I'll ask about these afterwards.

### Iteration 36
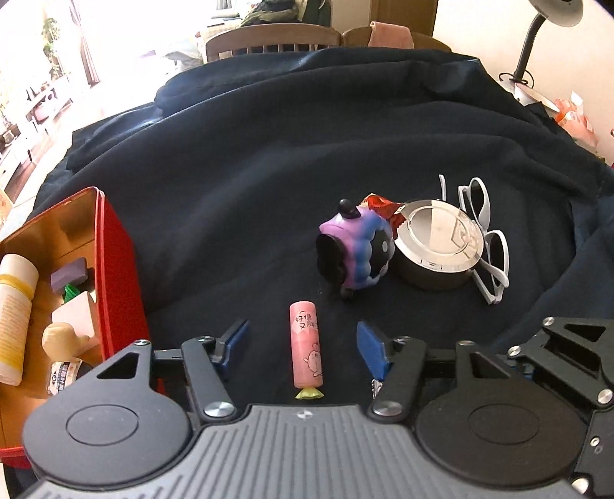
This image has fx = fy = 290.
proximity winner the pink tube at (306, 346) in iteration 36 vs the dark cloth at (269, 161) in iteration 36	the pink tube

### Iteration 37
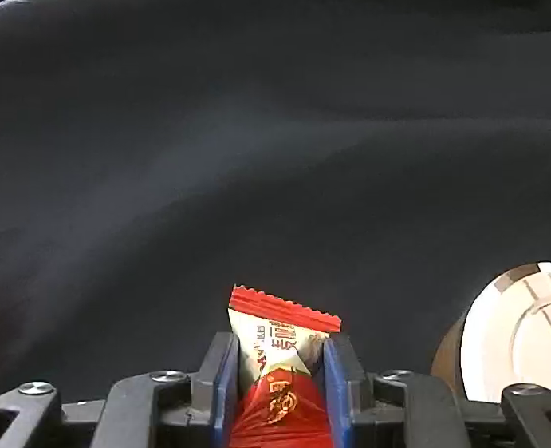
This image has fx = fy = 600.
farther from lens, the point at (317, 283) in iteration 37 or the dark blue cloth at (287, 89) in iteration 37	the dark blue cloth at (287, 89) in iteration 37
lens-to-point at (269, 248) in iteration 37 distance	25.5 centimetres
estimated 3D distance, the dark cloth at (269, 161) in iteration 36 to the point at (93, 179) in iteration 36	18.5 centimetres
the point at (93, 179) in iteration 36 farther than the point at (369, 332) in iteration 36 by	11.0 centimetres
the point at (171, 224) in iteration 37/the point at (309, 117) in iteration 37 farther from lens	the point at (309, 117) in iteration 37
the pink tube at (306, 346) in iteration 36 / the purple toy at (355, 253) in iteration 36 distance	6.0 centimetres
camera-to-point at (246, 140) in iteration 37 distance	27.4 centimetres
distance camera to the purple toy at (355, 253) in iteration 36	16.2 centimetres
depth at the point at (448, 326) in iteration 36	17.9 centimetres
